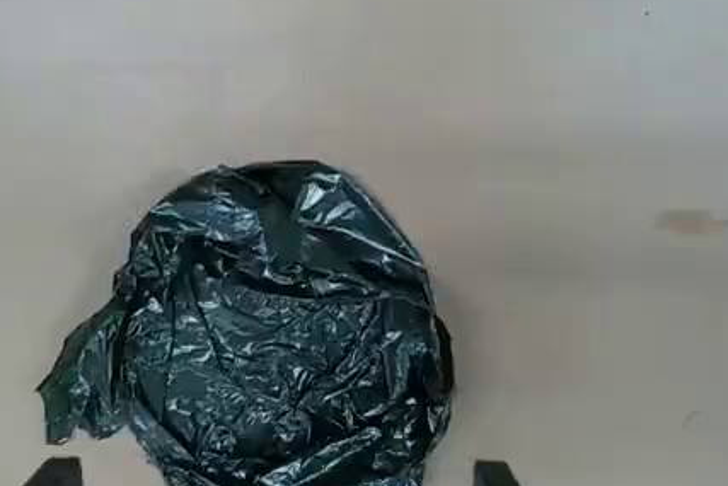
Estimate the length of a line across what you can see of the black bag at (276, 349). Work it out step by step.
True size ≈ 33.2 cm
Opposite edges: (121, 268), (441, 436)
Size in pixels = √((441 - 121)² + (436 - 268)²) = 361 px
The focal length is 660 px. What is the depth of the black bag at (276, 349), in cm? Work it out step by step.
Distance = focal length · true size / size in pixels = 660 · 33.2 / 361 = 60.7 cm
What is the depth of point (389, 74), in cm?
57.9
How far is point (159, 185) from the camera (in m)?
0.606
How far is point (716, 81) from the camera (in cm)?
57.8
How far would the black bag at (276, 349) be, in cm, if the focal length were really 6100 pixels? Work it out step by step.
Distance = focal length · true size / size in pixels = 6100 · 33.2 / 361 = 561.0 cm
